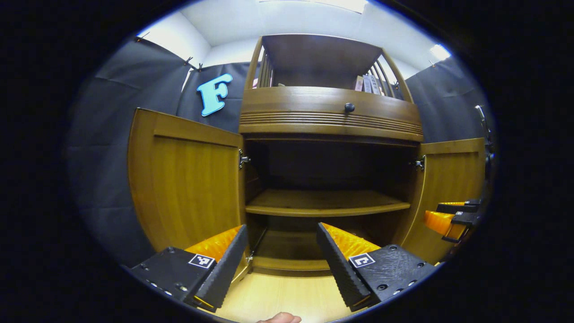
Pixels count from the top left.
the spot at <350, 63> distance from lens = 0.546 m.
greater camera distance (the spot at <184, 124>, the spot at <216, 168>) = The spot at <216, 168>.
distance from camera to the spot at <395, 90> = 0.604 m.
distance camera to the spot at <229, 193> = 0.297 m.
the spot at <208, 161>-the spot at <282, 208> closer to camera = The spot at <208, 161>.
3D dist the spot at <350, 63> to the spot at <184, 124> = 0.846 m.
